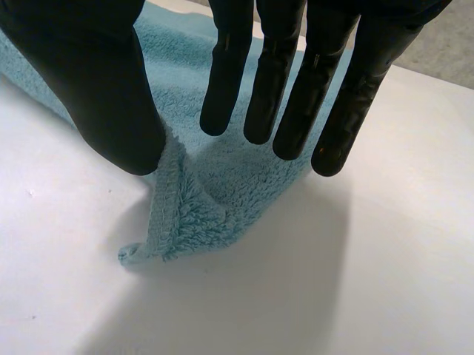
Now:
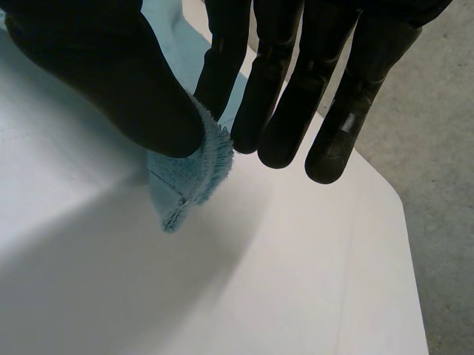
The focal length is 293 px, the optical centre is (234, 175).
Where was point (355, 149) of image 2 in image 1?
[418, 73]
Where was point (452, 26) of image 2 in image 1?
out of view
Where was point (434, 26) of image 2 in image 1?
out of view
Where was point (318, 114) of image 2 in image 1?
hidden
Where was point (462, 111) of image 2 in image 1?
out of view
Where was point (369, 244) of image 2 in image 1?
out of view
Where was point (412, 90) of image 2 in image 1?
out of view
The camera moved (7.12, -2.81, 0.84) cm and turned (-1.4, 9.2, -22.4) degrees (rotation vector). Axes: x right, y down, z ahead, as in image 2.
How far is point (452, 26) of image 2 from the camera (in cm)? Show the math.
In image 1: out of view, so can't triangulate
Estimated depth: about 50.1 cm
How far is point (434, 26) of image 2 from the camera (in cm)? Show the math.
In image 1: out of view, so can't triangulate
Estimated depth: about 51.0 cm
